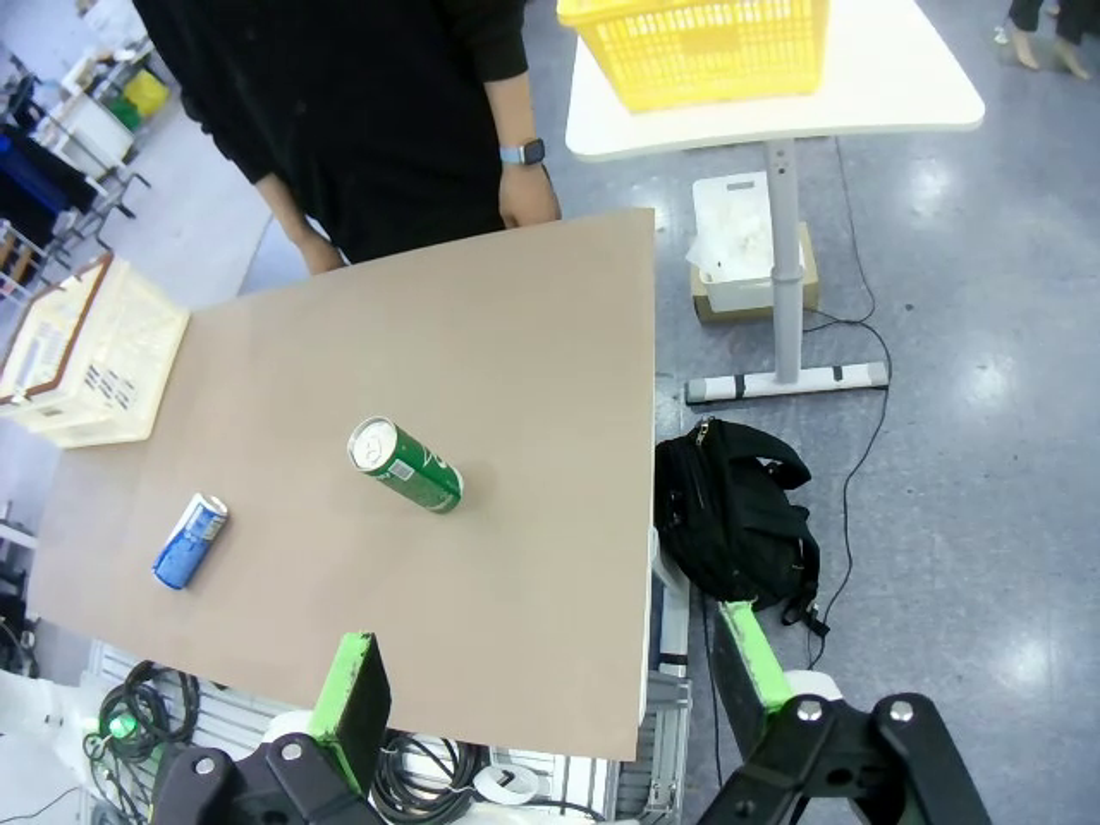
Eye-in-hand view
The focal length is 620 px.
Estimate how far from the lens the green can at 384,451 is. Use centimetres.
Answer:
The depth is 53.0 centimetres.
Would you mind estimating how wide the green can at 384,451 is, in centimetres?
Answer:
Best guess: 5.1 centimetres.
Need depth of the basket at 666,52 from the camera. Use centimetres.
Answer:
It's roughly 68.5 centimetres from the lens.
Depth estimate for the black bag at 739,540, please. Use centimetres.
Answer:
106.0 centimetres, roughly.
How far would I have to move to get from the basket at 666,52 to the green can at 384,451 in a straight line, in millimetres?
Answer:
~600 millimetres
